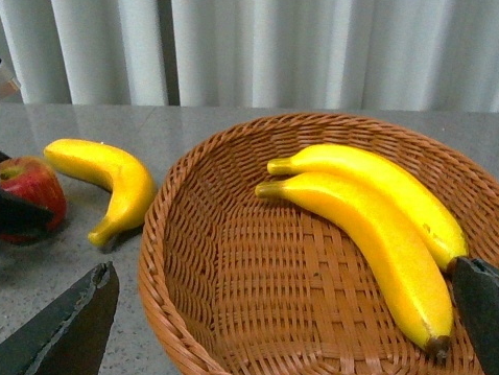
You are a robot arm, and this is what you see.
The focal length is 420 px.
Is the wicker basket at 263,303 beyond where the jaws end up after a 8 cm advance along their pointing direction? Yes
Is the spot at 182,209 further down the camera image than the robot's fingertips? No.
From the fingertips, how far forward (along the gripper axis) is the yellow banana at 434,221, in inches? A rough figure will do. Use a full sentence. Only counting the approach direction, the yellow banana at 434,221 is forward of the fingertip plane by 7 in.
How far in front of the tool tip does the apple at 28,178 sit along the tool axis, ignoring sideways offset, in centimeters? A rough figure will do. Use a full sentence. The approach-axis offset between the TCP and the apple at 28,178 is 21 cm.
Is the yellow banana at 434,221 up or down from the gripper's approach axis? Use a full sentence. In the tool frame, the vertical direction toward the yellow banana at 434,221 is down.
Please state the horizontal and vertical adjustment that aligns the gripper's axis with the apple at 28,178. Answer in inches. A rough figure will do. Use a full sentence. To center the apple at 28,178 on the tool axis, the gripper moves 7 in left and 4 in down.
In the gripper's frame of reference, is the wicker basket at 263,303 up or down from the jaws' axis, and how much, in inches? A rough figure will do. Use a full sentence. For the arm to point straight at the wicker basket at 263,303, its up/down shift in the gripper's frame is 6 in down.
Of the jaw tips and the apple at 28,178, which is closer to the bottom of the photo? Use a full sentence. The jaw tips are closer to the bottom edge than the apple at 28,178.
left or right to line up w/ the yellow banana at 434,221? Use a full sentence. Relative to the gripper, the yellow banana at 434,221 is on the right.
